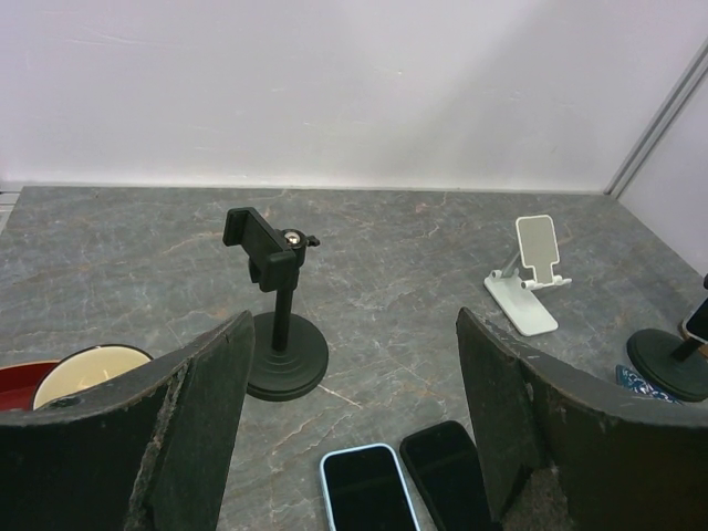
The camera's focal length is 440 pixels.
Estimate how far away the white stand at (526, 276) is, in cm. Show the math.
Physical size: about 9.8 cm
Edges: (487, 289), (552, 269)
Apparent size = sqrt((552 - 487)^2 + (289 - 269)^2) = 68 px
Distance = focal length * physical size / apparent size = 440 * 9.8 / 68 = 63.4 cm
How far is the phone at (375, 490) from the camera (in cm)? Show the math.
Physical size: about 7.6 cm
Edges: (324, 499), (405, 485)
Apparent size = sqrt((405 - 324)^2 + (499 - 485)^2) = 82 px
Distance = focal length * physical size / apparent size = 440 * 7.6 / 82 = 40.8 cm
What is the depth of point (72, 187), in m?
0.63
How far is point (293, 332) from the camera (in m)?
0.49
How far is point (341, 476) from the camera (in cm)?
39.6
